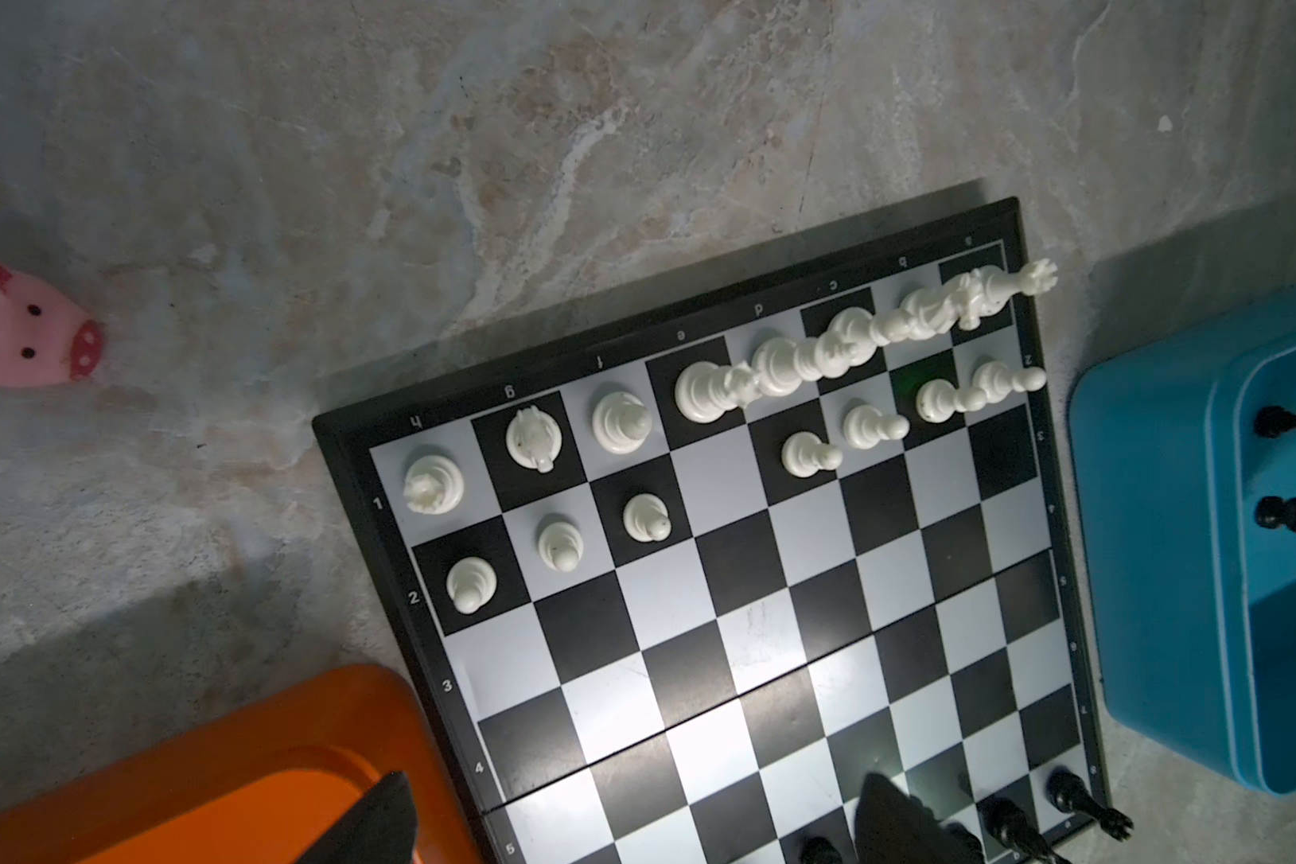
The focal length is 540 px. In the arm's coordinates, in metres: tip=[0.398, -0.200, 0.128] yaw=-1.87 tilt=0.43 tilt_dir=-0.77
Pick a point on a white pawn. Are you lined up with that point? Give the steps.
White pawn: at (869, 426)
Going straight down, the gripper lands at: (570, 615)
Offset right in the image ≈ 0.111 m
Offset up in the image ≈ 0.064 m
Image right, in the arm's axes = (cos(yaw), sin(yaw)) = (cos(-1.87), sin(-1.87)) = (-0.295, -0.956)
Image up, in the arm's axes = (-sin(yaw), cos(yaw)) = (0.956, -0.295)
Move = offset right × image right + offset up × image up = 0.111 × (-0.295, -0.956) + 0.064 × (0.956, -0.295) = (0.028, -0.125) m
New position = tip + move = (0.398, -0.200) + (0.028, -0.125) = (0.426, -0.325) m
Length of the move = √(0.028² + (-0.125)²) = 0.128 m
Lined up (within 0.02 m)? 0.128 ≥ 0.02, so no
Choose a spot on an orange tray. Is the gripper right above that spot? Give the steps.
Orange tray: at (138, 857)
Going straight down, the gripper lands at: (570, 615)
Offset right in the image ≈ -0.113 m
Offset up in the image ≈ -0.038 m
Image right, in the arm's axes = (cos(yaw), sin(yaw)) = (cos(-1.87), sin(-1.87)) = (-0.295, -0.956)
Image up, in the arm's axes = (-sin(yaw), cos(yaw)) = (0.956, -0.295)
Move = offset right × image right + offset up × image up = -0.113 × (-0.295, -0.956) + (-0.038) × (0.956, -0.295) = (-0.003, 0.119) m
New position = tip + move = (0.398, -0.200) + (-0.003, 0.119) = (0.395, -0.081) m
Length of the move = √((-0.003)² + 0.119²) = 0.119 m
Lined up (within 0.02 m)? 0.119 ≥ 0.02, so no
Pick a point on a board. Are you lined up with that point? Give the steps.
Board: at (668, 701)
Going straight down, the gripper lands at: (570, 615)
Offset right in the image ≈ 0.037 m
Offset up in the image ≈ -0.035 m
Image right, in the arm's axes = (cos(yaw), sin(yaw)) = (cos(-1.87), sin(-1.87)) = (-0.295, -0.956)
Image up, in the arm's axes = (-sin(yaw), cos(yaw)) = (0.956, -0.295)
Move = offset right × image right + offset up × image up = 0.037 × (-0.295, -0.956) + (-0.035) × (0.956, -0.295) = (-0.044, -0.025) m
New position = tip + move = (0.398, -0.200) + (-0.044, -0.025) = (0.354, -0.225) m
Length of the move = √((-0.044)² + (-0.025)²) = 0.051 m
Lined up (within 0.02 m)? 0.051 ≥ 0.02, so no
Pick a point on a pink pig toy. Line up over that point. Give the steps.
Pink pig toy: at (0, 329)
Going straight down, the gripper lands at: (570, 615)
Offset right in the image ≈ -0.152 m
Offset up in the image ≈ 0.086 m
Image right, in the arm's axes = (cos(yaw), sin(yaw)) = (cos(-1.87), sin(-1.87)) = (-0.295, -0.956)
Image up, in the arm's axes = (-sin(yaw), cos(yaw)) = (0.956, -0.295)
Move = offset right × image right + offset up × image up = -0.152 × (-0.295, -0.956) + 0.086 × (0.956, -0.295) = (0.127, 0.120) m
New position = tip + move = (0.398, -0.200) + (0.127, 0.120) = (0.525, -0.080) m
Length of the move = √(0.127² + 0.120²) = 0.175 m
Lined up already (within 0.02 m)? 0.175 ≥ 0.02, so no
